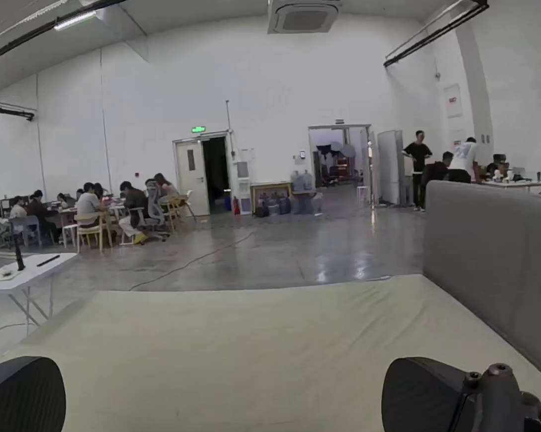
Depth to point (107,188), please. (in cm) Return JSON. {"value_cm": 703}
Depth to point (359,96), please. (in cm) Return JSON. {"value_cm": 705}
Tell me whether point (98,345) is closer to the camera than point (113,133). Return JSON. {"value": true}
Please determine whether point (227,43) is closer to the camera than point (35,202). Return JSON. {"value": false}
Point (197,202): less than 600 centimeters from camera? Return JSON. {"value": false}
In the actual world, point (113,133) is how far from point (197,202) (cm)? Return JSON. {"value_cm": 309}
